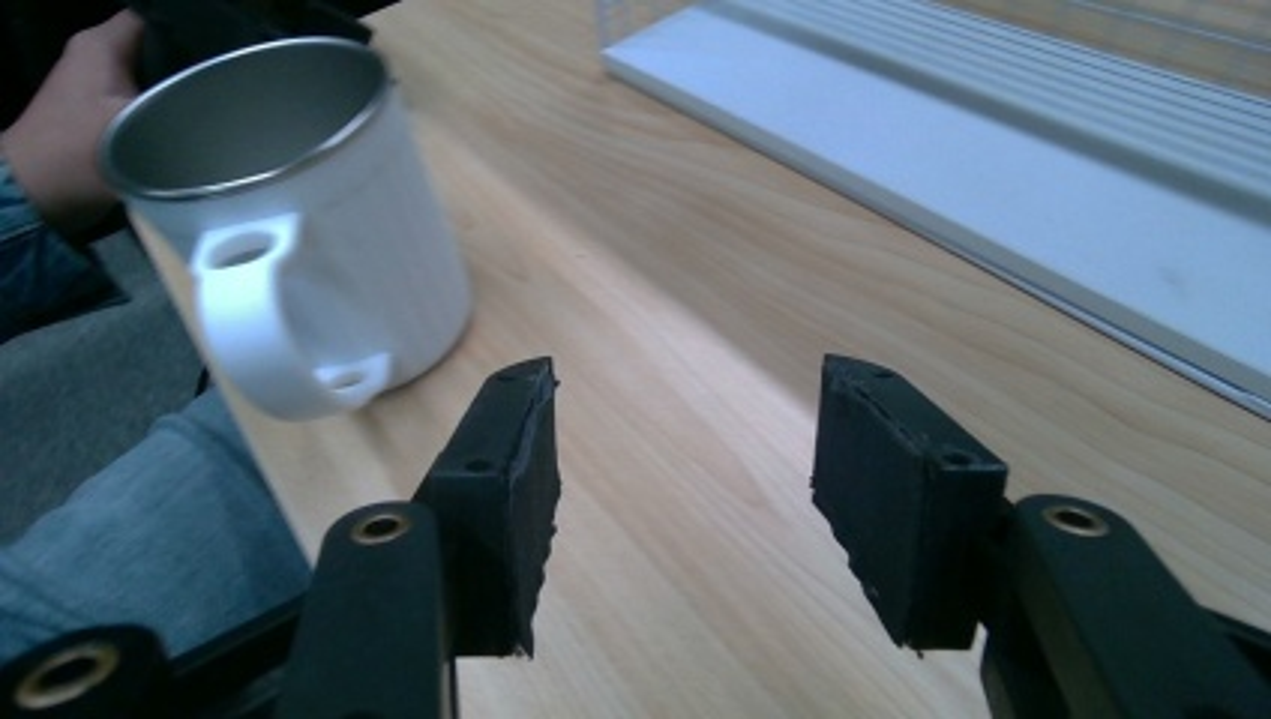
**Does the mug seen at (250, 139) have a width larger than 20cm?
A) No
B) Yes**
A) No

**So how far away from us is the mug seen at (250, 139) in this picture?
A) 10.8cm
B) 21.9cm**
B) 21.9cm

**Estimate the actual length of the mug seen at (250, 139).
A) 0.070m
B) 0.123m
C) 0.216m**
B) 0.123m

